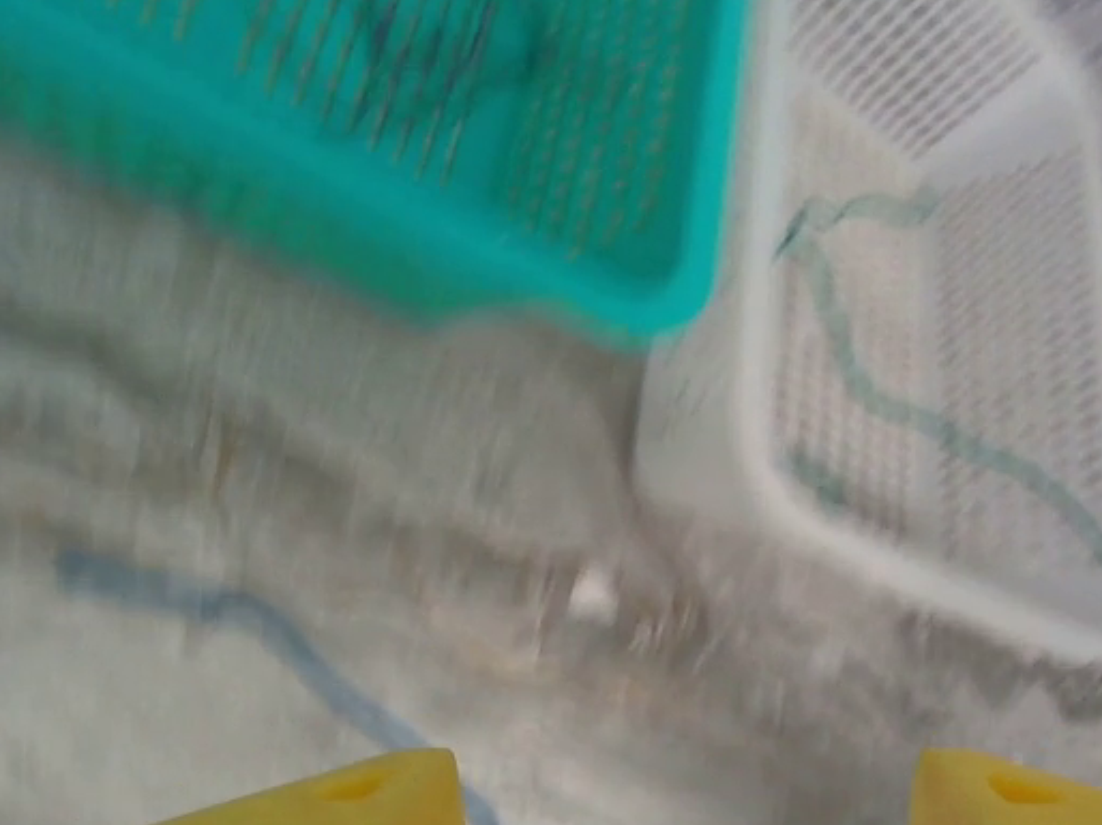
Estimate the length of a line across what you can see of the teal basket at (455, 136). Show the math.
Actual span ≈ 18.4 cm
Edge pixels: (58, 152), (730, 152)
Span in the image = 730 - 58 = 672 px
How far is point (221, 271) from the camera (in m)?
0.25
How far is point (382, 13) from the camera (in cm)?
30.1
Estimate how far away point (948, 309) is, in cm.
49.0
